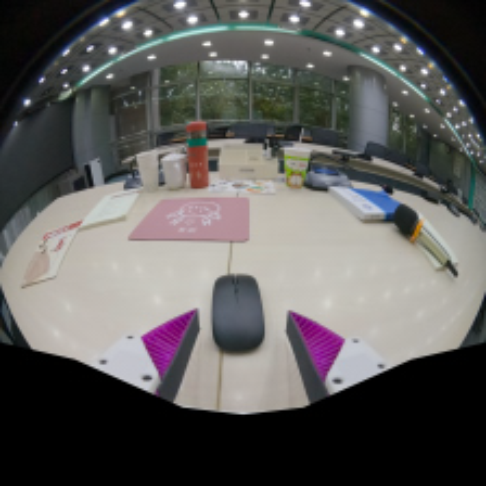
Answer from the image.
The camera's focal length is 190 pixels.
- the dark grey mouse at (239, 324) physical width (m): 0.052
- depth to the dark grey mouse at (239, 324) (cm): 18.5
